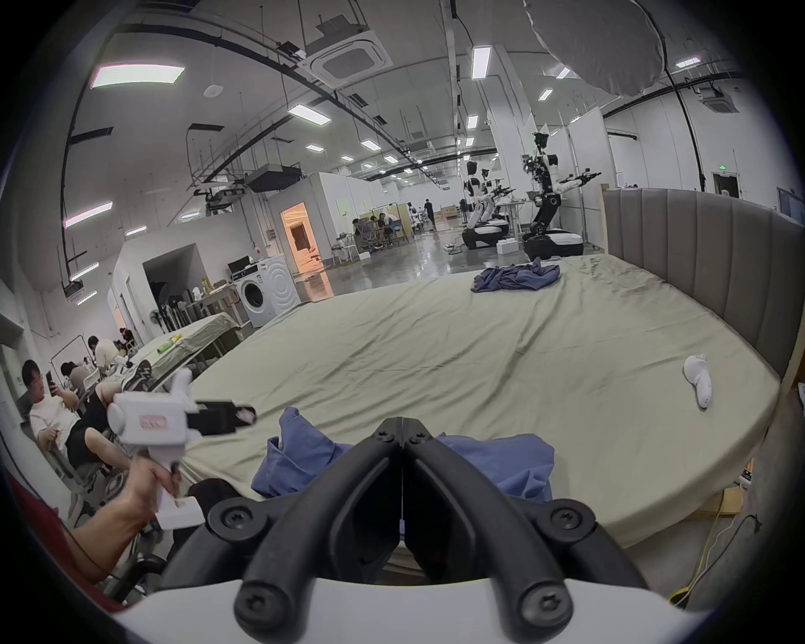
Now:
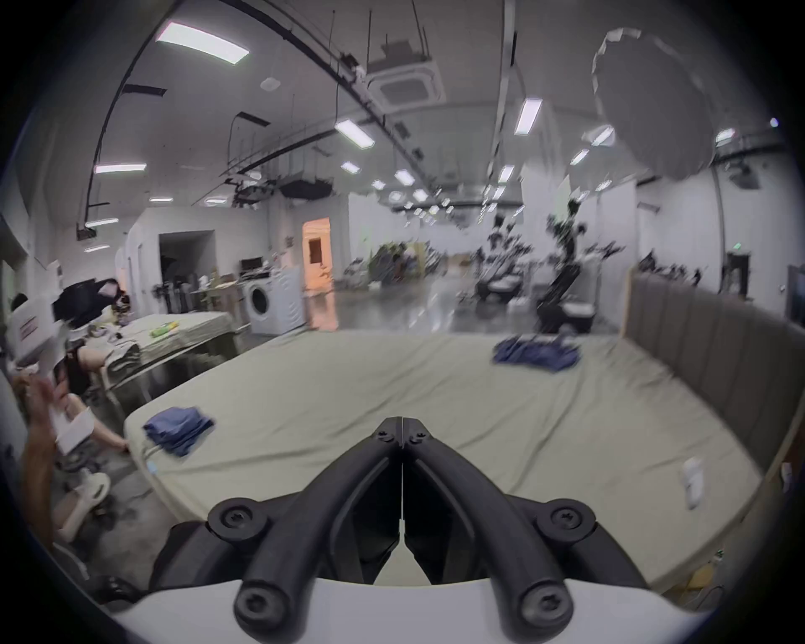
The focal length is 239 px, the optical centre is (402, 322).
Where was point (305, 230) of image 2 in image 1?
[284, 219]
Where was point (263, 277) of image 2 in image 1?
[252, 271]
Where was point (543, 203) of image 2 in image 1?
[515, 144]
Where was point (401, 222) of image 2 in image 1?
[377, 189]
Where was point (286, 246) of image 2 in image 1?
[268, 239]
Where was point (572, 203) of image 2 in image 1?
[538, 136]
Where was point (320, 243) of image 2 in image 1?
[304, 228]
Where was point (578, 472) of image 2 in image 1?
[562, 375]
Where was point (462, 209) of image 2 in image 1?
[437, 164]
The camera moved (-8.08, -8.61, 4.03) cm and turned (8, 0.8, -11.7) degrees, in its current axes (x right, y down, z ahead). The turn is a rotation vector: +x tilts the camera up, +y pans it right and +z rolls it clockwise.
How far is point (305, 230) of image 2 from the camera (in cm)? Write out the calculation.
In image 1: (284, 219)
Lens distortion: too large to triangulate
Depth ~ 703.8 cm
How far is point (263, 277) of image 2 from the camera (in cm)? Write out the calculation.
In image 1: (252, 271)
Lens distortion: too large to triangulate
Depth ~ 263.3 cm
